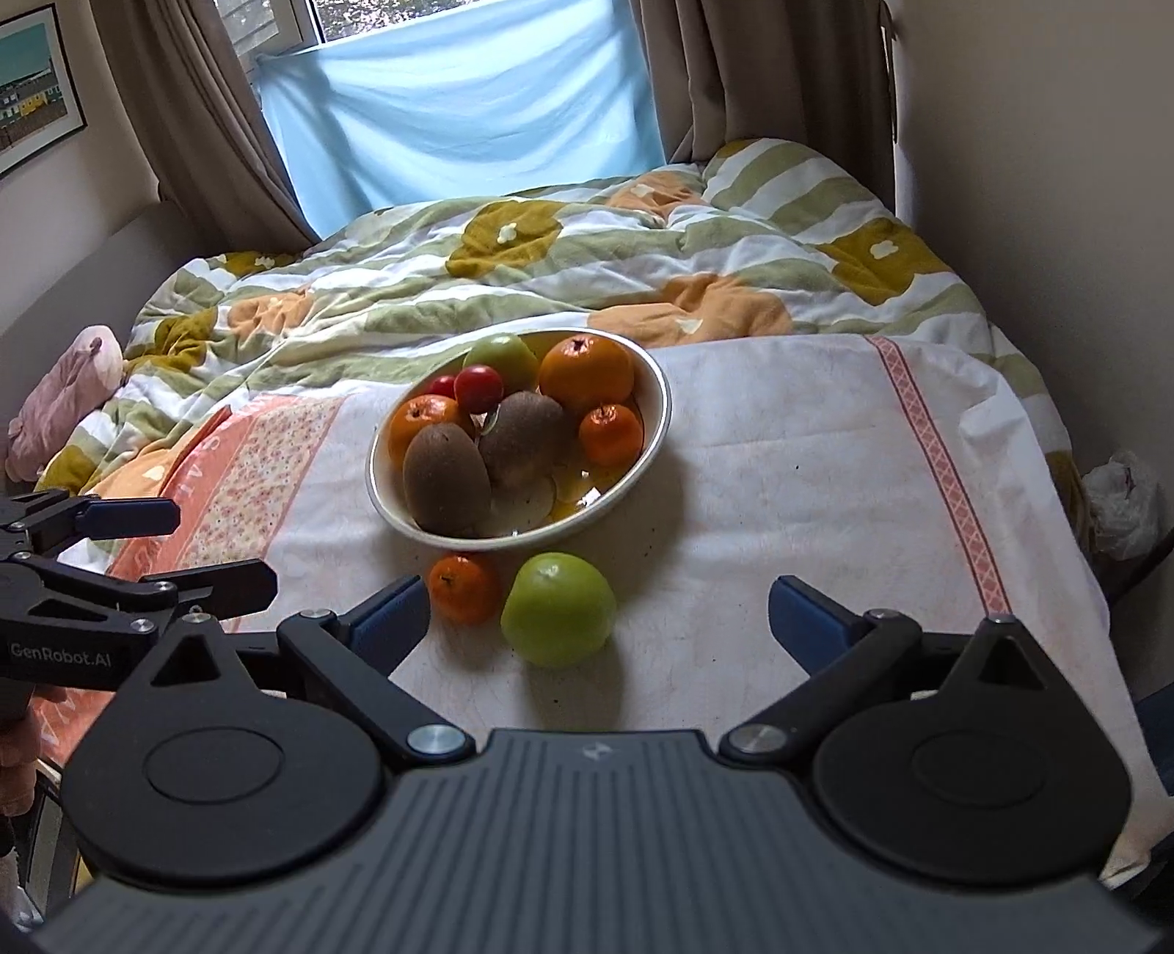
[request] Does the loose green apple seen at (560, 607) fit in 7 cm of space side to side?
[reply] Yes.
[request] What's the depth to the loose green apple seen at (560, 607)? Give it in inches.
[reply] Estimated at 9.3 in.
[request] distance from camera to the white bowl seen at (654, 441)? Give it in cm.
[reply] I'd say 30.4 cm.
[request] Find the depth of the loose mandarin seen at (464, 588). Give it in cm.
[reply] I'd estimate 26.6 cm.
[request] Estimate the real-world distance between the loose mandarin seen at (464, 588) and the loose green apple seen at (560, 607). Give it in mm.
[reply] Roughly 58 mm.
